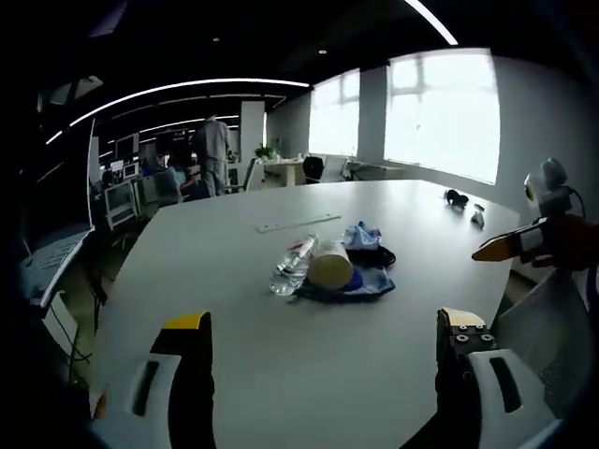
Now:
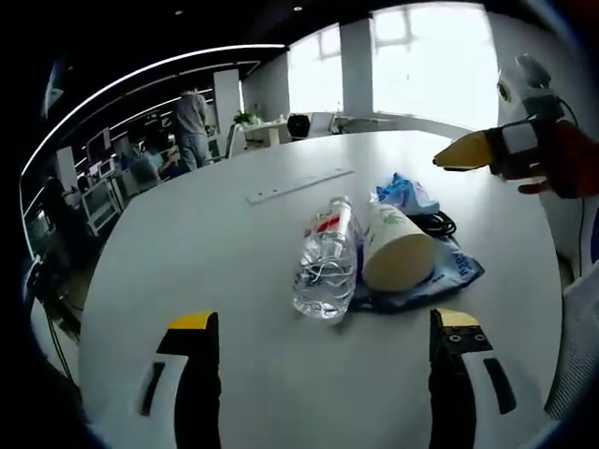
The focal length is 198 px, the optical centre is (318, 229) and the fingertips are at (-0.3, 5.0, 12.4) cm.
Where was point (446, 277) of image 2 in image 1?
[367, 288]
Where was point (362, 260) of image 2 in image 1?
[309, 269]
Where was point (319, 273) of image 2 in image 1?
[285, 273]
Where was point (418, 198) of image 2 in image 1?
[362, 239]
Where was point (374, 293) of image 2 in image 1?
[314, 288]
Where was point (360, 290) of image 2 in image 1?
[307, 286]
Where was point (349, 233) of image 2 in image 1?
[306, 253]
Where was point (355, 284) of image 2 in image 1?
[302, 281]
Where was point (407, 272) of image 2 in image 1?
[331, 279]
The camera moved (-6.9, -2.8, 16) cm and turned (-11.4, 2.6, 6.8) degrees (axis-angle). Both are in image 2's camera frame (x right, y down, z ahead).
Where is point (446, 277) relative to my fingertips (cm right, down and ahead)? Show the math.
Match in image 1: (367, 288)
Lens distortion: too large to triangulate
Depth ≈ 18.8 cm
Right of the camera ≈ 14.7 cm
Down from the camera ≈ 5.5 cm
From the fingertips = (right, down, depth) − fingertips = (14.7, 5.5, 18.8) − (-0.3, 5.0, 12.4) = (15.0, 0.5, 6.4) cm
If I closed now, would that point be between the fingertips? no
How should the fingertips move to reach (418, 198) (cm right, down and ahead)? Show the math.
Match in image 1: (362, 239)
Lens distortion: too large to triangulate
Depth ≈ 25.6 cm
Right of the camera ≈ 14.4 cm
Down from the camera ≈ -4.4 cm
From the fingertips = (right, down, depth) − fingertips = (14.4, -4.4, 25.6) − (-0.3, 5.0, 12.4) = (14.7, -9.4, 13.2) cm
If I closed now, would that point be between the fingertips? no
